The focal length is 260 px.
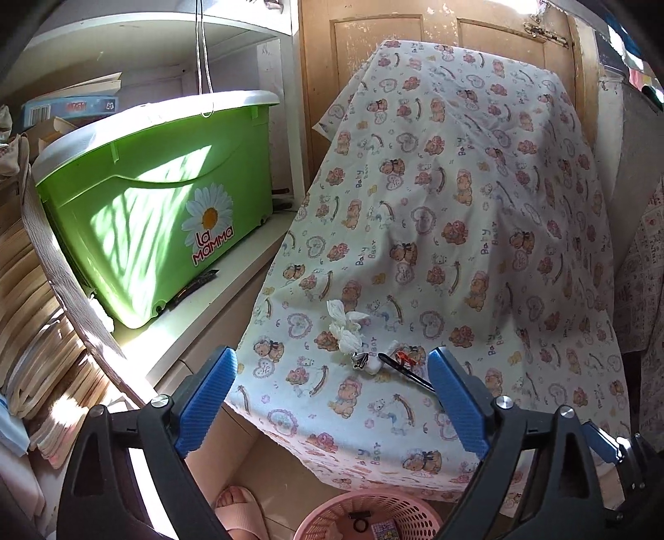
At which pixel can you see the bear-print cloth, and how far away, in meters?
[457,258], 0.291 meters

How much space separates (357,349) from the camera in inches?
10.93

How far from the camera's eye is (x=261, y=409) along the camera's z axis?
233 mm

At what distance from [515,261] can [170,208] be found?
17.97 inches

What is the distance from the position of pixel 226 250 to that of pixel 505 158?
0.480 meters

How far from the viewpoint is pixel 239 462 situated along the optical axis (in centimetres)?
47.3

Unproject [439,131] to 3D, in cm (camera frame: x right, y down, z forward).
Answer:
(15.6, -20.8, 29.6)

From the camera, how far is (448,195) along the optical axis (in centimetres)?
29.5

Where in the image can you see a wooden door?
(387, 26)

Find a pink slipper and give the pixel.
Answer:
(237,511)

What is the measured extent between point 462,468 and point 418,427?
0.066 m

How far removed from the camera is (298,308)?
333 mm

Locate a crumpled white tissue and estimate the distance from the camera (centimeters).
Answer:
(345, 326), 30.5 centimeters

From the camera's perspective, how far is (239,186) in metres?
0.410

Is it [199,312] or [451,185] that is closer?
[451,185]

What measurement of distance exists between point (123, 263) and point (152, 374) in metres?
0.144

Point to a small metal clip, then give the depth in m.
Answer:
[360,358], 0.265 m

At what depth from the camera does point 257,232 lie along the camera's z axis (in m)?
0.508

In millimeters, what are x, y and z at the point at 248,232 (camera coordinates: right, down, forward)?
(-162, -89, 482)

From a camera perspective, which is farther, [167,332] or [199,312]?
[199,312]

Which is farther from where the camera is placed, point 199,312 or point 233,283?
point 233,283

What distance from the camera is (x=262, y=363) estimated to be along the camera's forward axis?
0.282 m
